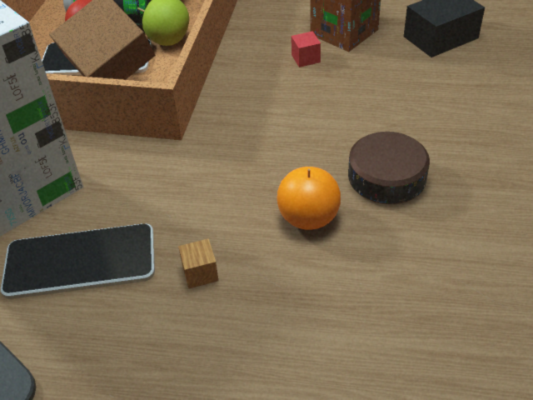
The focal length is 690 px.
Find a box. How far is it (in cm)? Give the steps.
Pixel: (103, 42)
Endpoints: (78, 11), (129, 75)
Apparent size = √((129 - 78)² + (75 - 11)²) = 82 px
Actual size ≈ 9.3 cm
Distance = focal length × actual size / apparent size = 690 × 9.3 / 82 = 78.3 cm
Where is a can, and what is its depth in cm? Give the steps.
Pixel: (388, 167)
Endpoints: (348, 167), (428, 167)
Apparent size = 428 - 348 = 80 px
Actual size ≈ 8.3 cm
Distance = focal length × actual size / apparent size = 690 × 8.3 / 80 = 71.6 cm
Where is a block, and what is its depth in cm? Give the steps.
Pixel: (442, 24)
Endpoints: (404, 28), (480, 28)
Apparent size = 480 - 404 = 76 px
Actual size ≈ 10.0 cm
Distance = focal length × actual size / apparent size = 690 × 10.0 / 76 = 90.8 cm
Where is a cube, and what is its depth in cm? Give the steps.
Pixel: (306, 49)
Endpoints: (302, 33), (309, 64)
Apparent size = √((309 - 302)² + (64 - 33)²) = 32 px
Actual size ≈ 4.1 cm
Distance = focal length × actual size / apparent size = 690 × 4.1 / 32 = 88.4 cm
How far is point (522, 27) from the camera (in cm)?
95.3
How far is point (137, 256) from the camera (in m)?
0.689
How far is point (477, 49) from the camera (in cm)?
92.1
